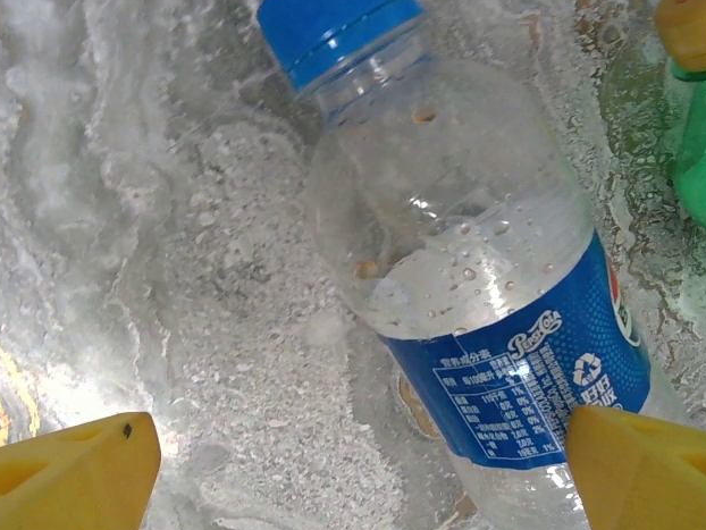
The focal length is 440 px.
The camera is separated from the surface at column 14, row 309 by 11 centimetres.
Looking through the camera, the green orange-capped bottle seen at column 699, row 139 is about 15 centimetres away.
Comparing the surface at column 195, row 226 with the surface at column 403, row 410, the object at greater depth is the surface at column 403, row 410.
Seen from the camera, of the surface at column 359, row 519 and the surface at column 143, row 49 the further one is the surface at column 359, row 519.
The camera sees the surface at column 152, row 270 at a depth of 12 centimetres.
